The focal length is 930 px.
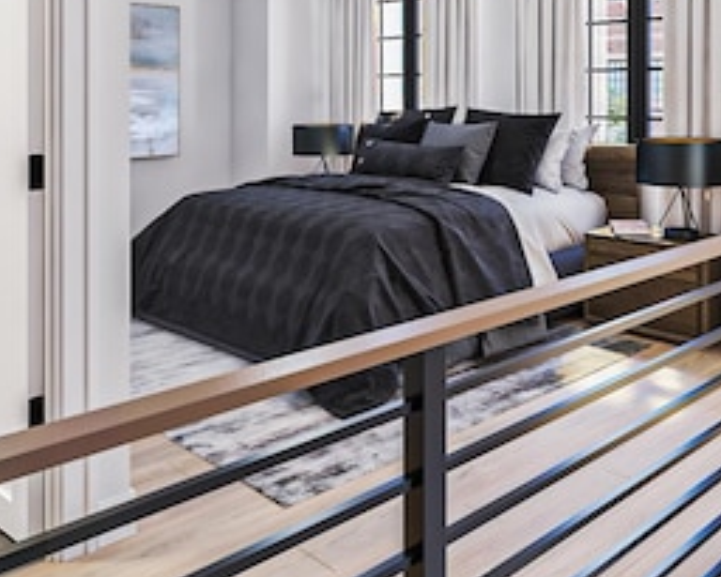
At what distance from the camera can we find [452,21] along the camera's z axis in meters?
6.29

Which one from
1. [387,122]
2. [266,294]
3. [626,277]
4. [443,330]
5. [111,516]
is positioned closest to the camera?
[111,516]

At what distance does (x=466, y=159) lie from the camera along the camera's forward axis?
5.48m

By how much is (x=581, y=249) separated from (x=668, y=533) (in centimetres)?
258

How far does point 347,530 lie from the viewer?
9.29 ft

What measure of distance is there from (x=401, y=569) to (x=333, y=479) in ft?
5.65

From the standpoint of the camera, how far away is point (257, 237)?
4.59 meters

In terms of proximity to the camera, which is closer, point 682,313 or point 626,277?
point 626,277

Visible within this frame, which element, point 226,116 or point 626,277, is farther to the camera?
point 226,116

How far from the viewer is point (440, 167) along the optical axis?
214 inches

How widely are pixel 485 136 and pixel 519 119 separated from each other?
0.23 m

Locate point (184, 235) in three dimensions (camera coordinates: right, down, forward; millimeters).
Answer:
(-915, -311, 5130)

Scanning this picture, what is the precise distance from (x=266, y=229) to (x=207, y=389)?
134 inches

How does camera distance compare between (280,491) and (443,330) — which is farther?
(280,491)

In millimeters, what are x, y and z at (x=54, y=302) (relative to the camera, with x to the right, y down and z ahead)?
(-809, 19, 2678)

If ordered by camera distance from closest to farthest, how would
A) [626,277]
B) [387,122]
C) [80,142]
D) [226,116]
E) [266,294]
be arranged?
1. [626,277]
2. [80,142]
3. [266,294]
4. [387,122]
5. [226,116]

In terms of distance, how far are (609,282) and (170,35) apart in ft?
19.9

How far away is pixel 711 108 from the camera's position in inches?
188

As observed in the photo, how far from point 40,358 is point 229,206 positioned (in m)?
2.31

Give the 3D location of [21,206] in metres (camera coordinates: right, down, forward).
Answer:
(-0.94, -0.25, 2.74)

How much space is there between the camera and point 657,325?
4.67 meters

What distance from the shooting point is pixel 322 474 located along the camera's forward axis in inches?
128

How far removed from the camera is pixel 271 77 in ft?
23.5
